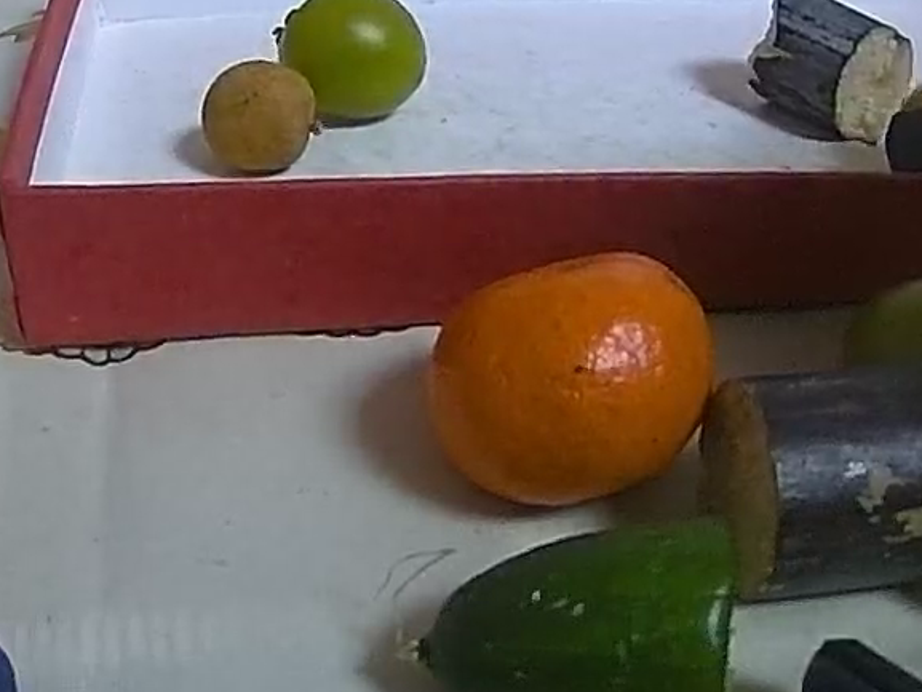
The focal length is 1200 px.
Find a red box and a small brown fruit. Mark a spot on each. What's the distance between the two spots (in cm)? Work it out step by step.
Red box: pixel (484, 181), depth ≈ 21.1 cm
Small brown fruit: pixel (262, 115), depth ≈ 26.4 cm
Difference across the image ≈ 5.2 cm
Depth difference = 26.4 - 21.1 = 5.3 cm
Straight-line distance = sqrt(difference across the image^2 + depth difference^2) = sqrt(5.2^2 + 5.3^2) = 7.4 cm
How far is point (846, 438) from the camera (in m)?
0.16
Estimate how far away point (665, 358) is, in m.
0.17
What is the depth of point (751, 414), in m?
0.17
